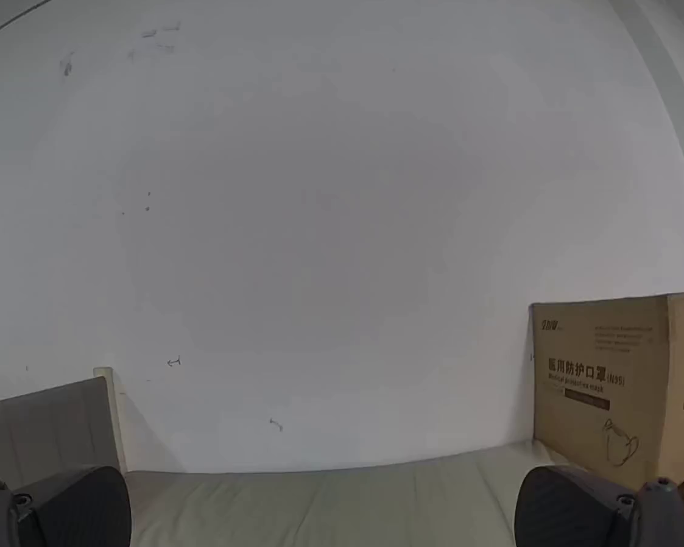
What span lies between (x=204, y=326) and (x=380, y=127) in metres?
0.932

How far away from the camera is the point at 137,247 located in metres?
1.090

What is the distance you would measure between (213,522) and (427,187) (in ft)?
3.982

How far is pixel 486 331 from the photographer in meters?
1.120

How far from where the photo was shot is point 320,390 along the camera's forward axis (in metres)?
1.059

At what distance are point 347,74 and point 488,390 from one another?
4.197 feet

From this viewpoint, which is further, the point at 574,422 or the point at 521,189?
the point at 521,189

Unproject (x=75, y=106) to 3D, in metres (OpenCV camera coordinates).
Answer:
(-1.190, -0.806, 1.158)

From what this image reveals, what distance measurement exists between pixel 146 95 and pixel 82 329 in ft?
3.198

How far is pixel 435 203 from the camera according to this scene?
116.9 centimetres

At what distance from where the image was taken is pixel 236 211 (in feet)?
3.696

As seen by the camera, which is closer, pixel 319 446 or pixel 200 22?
pixel 319 446

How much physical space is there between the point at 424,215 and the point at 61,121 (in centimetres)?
163.0

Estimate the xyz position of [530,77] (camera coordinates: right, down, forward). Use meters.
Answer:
(0.852, -0.900, 1.276)

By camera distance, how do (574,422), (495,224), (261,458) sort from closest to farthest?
(574,422) < (261,458) < (495,224)

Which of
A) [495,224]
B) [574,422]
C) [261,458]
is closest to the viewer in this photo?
[574,422]

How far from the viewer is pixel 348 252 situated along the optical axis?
112.8cm

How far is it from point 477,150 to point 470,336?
68.6cm

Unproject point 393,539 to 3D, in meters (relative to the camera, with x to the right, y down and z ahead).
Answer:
(0.120, 0.568, 0.595)

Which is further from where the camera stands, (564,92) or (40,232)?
(564,92)

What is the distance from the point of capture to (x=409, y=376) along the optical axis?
1.083 m

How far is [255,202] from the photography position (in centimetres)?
113.4

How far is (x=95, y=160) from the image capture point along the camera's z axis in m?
1.128
